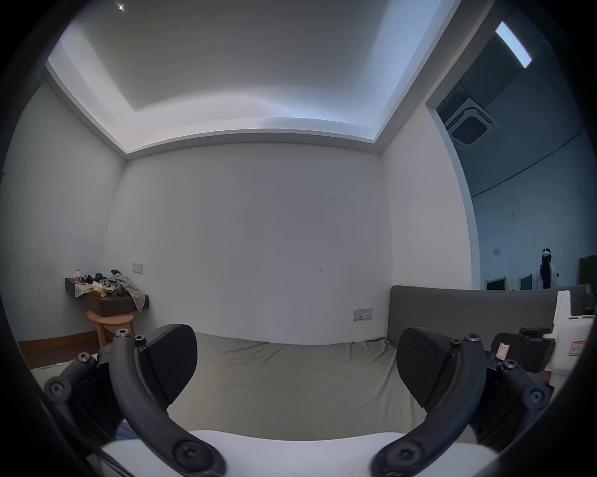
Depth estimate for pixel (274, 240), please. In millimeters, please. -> The depth is 1447 mm.
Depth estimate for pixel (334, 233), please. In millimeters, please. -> The depth is 1484 mm.
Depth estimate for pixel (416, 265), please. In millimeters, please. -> The depth is 1134 mm.
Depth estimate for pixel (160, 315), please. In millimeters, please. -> The depth is 1253 mm.
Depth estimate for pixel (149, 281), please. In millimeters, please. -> The depth is 1303 mm.
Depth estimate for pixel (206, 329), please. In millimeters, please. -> The depth is 1272 mm.
